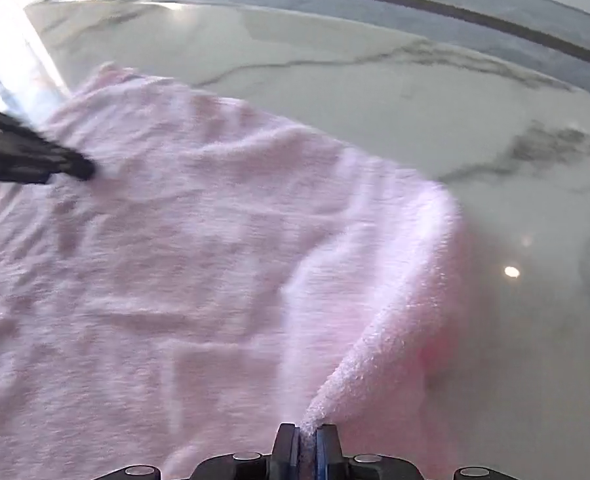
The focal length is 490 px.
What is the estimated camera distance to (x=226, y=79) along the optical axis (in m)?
0.35

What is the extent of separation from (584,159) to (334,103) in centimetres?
16.0

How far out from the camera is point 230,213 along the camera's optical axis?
0.889 ft

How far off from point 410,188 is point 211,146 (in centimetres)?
13.4

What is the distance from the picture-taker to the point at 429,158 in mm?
268

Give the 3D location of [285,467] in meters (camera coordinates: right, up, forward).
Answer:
(-0.002, -0.047, 0.093)

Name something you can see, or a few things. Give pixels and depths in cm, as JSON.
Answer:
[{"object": "pink terry-cloth towel", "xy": [194, 271], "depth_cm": 23.6}]

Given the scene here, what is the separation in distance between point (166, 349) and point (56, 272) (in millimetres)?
109

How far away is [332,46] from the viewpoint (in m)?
0.34

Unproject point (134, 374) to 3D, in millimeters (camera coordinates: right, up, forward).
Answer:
(-73, -58, 202)

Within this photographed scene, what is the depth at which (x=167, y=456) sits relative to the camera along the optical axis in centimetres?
17.8

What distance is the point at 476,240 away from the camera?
0.24 metres

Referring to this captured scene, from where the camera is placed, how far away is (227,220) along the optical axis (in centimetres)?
26.8

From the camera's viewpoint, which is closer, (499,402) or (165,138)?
(499,402)

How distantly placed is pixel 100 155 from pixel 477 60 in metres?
0.28

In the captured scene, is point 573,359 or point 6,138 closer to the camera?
point 573,359

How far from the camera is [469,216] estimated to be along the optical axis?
0.803 feet

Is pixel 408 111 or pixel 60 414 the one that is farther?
pixel 408 111
